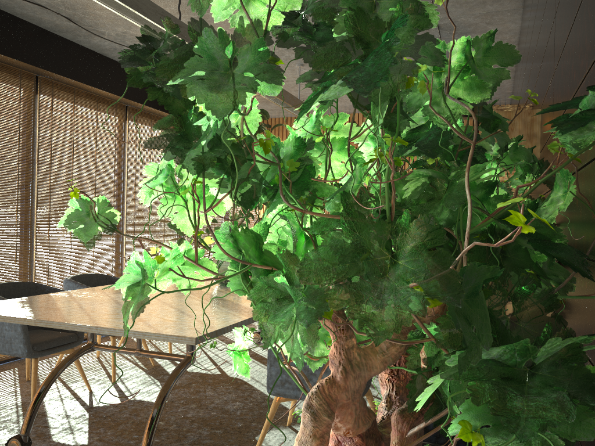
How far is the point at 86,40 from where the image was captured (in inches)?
226

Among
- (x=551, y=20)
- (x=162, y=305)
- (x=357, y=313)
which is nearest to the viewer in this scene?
(x=357, y=313)

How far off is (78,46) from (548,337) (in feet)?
21.0

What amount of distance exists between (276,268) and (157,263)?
5.9 inches

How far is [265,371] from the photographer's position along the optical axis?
5225 millimetres

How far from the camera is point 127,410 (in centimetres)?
407

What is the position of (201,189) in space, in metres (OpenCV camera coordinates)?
(-0.15, -0.05, 0.83)

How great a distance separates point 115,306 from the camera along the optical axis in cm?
342

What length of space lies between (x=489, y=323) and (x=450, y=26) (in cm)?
532

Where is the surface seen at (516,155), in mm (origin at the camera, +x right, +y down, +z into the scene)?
(441, -136, 1037)

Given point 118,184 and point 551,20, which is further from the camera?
point 118,184

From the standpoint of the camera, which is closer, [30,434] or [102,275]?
[30,434]

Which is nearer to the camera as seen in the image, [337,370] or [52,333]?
[337,370]

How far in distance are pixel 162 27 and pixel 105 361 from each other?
11.7ft

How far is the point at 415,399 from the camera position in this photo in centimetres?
53

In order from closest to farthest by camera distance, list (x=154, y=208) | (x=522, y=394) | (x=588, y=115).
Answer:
(x=522, y=394) < (x=588, y=115) < (x=154, y=208)

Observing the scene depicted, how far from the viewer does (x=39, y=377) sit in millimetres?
4867

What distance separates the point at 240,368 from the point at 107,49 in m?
5.59

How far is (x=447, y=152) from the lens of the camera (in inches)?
30.3

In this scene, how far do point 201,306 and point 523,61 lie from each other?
3368mm

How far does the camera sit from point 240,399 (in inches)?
173

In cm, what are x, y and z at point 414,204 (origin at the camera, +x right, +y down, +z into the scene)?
(15, -2, 65)

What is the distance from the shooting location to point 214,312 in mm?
3282
